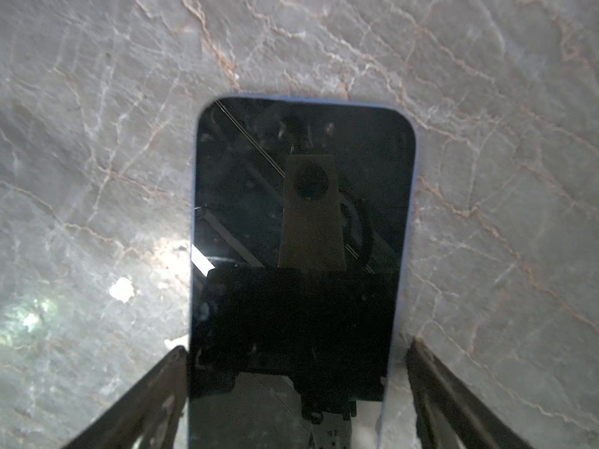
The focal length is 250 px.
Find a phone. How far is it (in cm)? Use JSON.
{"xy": [268, 225], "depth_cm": 8.8}
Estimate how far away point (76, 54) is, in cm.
8.8
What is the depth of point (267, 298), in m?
0.090
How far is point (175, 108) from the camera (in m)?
0.090
